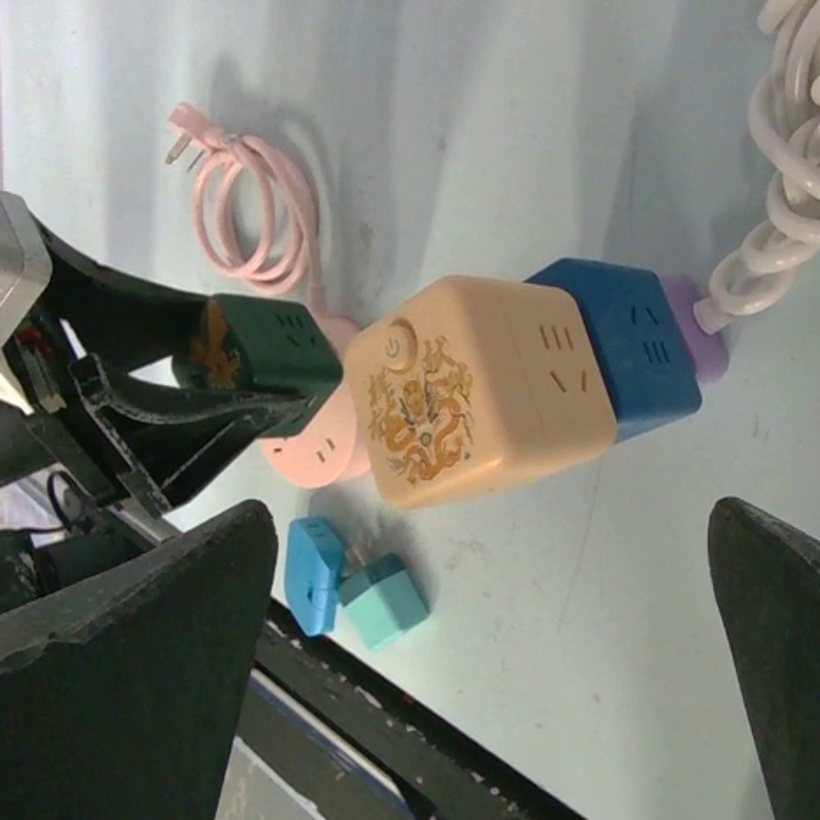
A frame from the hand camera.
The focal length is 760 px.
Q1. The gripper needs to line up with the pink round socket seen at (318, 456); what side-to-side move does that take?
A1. 100 millimetres left to line up with the pink round socket seen at (318, 456).

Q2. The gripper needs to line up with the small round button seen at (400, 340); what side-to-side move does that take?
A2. 25 millimetres left to line up with the small round button seen at (400, 340).

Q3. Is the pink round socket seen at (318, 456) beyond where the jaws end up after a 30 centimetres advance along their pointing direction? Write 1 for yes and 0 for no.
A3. 0

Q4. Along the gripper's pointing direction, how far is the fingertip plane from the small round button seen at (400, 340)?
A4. That'd be 73 millimetres.

